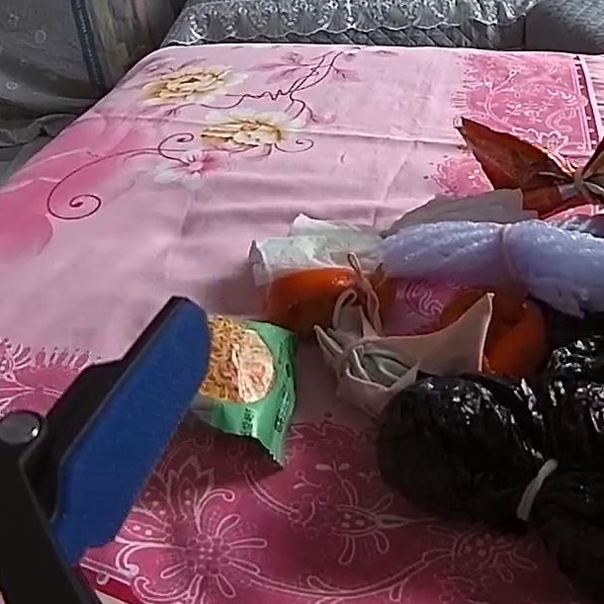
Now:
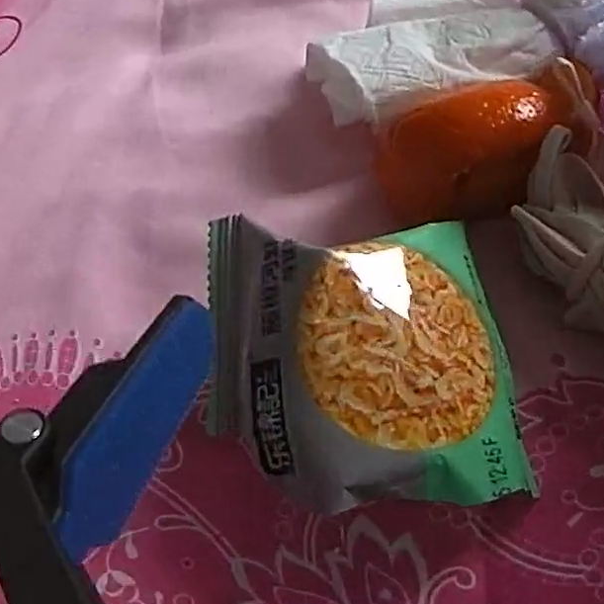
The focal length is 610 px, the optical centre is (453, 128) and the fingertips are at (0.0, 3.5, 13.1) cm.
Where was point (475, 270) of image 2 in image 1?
[286, 351]
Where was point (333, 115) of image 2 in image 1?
[255, 280]
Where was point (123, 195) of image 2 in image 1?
[134, 299]
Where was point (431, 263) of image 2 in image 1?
[258, 336]
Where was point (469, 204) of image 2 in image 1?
[302, 326]
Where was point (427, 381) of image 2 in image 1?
[229, 374]
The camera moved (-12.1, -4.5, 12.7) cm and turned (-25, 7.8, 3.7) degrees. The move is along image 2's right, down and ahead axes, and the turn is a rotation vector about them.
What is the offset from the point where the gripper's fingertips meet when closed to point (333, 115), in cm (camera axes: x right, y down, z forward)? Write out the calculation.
In image 1: (255, 280)
Lens distortion: too large to triangulate
Depth by eye ≈ 19.8 cm
Right of the camera = (x − centre x) × depth / focal length = (333 − 453) × 19.8 / 610 = -3.9 cm
Down from the camera = (y − centre y) × depth / focal length = (115 − 128) × 19.8 / 610 = -0.4 cm
Offset = (right, down, depth) − fingertips = (-3.9, -0.4, 19.8) − (0.0, 3.5, 13.1) = (-3.9, -3.9, 6.7) cm
If I closed now, would that point be between the fingertips? no
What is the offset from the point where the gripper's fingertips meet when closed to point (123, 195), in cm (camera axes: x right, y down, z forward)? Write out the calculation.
In image 1: (134, 299)
Lens distortion: too large to triangulate
Depth by eye ≈ 18.2 cm
Right of the camera ≈ -11.1 cm
Down from the camera ≈ 2.2 cm
Offset = (right, down, depth) − fingertips = (-11.1, 2.2, 18.2) − (0.0, 3.5, 13.1) = (-11.1, -1.3, 5.1) cm
If I closed now, would that point be between the fingertips? no
